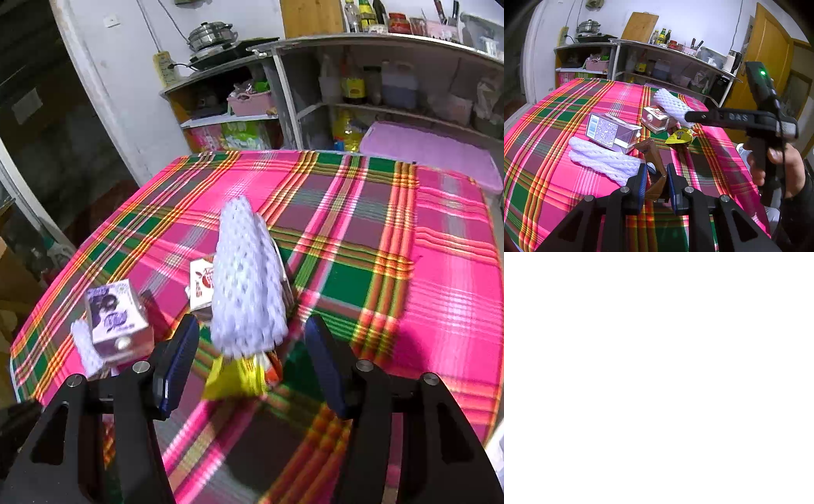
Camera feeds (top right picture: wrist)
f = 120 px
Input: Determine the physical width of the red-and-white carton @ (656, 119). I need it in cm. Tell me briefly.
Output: Just about 4.5 cm.
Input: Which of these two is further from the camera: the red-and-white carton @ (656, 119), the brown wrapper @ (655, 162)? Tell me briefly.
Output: Looks like the red-and-white carton.
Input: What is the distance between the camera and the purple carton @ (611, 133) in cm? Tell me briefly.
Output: Approximately 14.5 cm.
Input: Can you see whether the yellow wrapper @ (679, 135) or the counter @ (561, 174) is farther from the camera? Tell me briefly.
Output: Farther: the yellow wrapper
